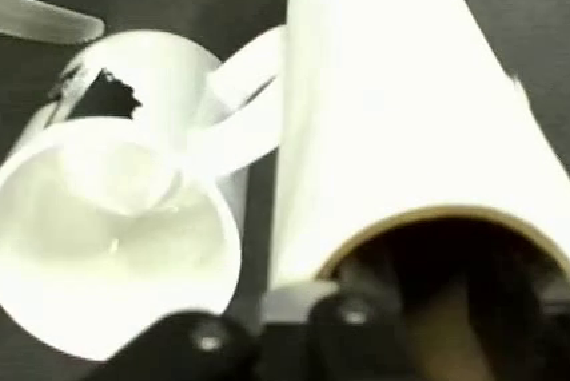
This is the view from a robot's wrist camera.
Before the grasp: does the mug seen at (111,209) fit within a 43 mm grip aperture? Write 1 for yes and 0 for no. 0
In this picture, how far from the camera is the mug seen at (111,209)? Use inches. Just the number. 15.3
